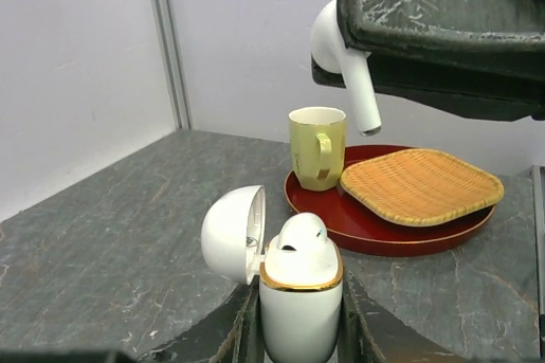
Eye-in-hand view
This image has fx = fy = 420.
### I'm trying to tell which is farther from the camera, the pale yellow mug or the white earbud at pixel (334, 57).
The pale yellow mug

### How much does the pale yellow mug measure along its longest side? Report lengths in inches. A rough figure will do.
5 inches

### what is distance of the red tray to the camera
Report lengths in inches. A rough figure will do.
22 inches

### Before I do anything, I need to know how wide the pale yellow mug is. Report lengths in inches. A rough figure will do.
3 inches

